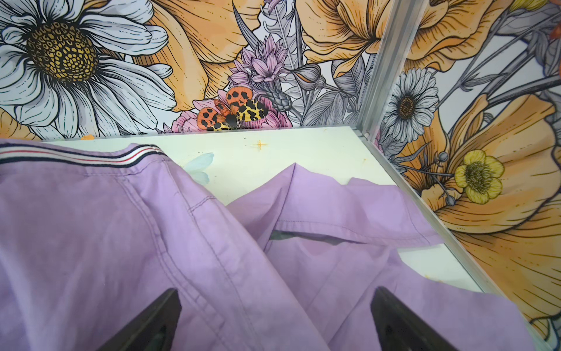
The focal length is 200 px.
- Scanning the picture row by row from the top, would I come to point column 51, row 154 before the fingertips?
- Yes.
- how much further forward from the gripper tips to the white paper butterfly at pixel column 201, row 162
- Close to 25 centimetres.
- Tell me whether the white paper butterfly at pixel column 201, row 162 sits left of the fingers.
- Yes
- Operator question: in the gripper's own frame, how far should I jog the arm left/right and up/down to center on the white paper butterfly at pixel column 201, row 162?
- Go 13 centimetres left and 3 centimetres down.
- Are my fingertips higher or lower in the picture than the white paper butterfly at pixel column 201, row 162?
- In the picture, the fingertips appear lower than the white paper butterfly at pixel column 201, row 162.
